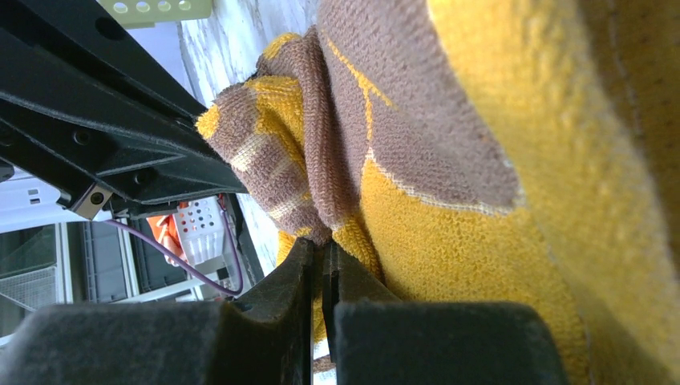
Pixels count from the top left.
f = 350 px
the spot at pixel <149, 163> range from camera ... 13.9 cm
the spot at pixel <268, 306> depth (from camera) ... 7.2 cm
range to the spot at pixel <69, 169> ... 15.6 cm
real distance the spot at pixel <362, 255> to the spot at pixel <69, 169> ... 14.1 cm
